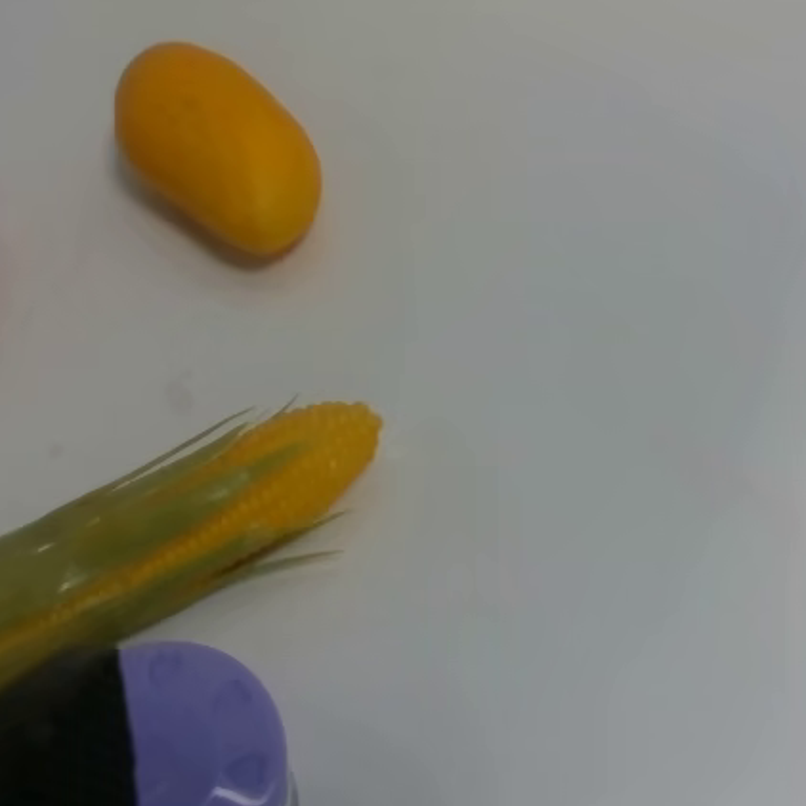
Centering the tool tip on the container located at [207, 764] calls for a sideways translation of 3.3 inches to the left.
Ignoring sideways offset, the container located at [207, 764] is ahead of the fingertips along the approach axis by 5.6 inches.
